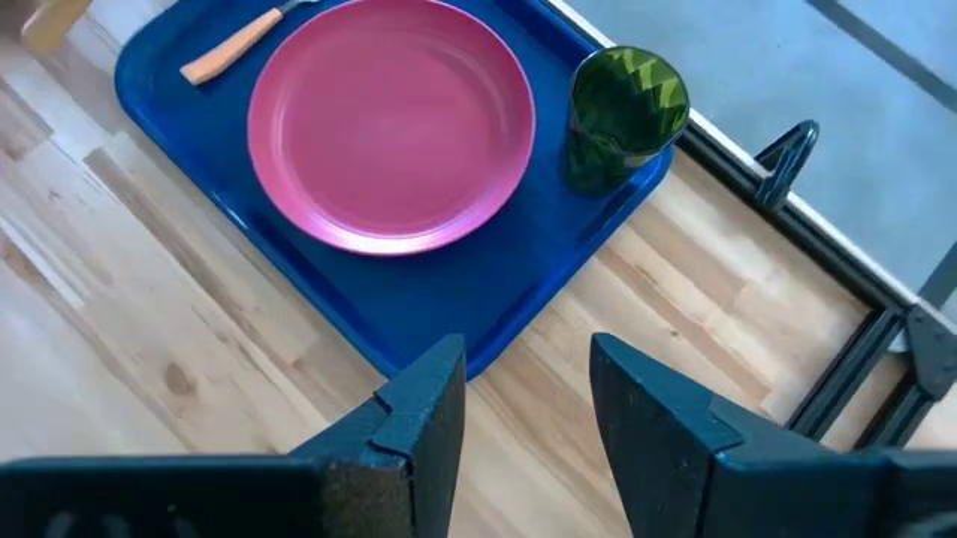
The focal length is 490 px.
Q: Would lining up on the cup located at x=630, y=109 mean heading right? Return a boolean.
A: true
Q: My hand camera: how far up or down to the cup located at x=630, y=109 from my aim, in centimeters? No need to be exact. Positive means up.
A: +4
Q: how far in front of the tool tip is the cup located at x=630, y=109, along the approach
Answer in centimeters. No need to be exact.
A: 32
